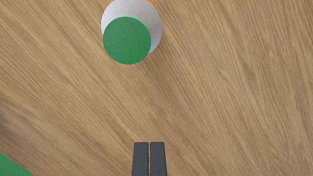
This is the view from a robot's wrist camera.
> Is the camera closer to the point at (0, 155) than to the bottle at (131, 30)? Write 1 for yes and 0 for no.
0
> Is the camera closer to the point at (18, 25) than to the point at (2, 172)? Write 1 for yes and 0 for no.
1
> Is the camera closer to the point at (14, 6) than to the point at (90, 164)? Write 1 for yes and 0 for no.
1
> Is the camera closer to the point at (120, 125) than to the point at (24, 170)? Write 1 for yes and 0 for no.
1
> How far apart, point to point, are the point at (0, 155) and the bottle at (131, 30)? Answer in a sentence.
My estimate is 74.8 inches.
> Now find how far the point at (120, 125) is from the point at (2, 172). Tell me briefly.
Somewhere around 73.0 inches.
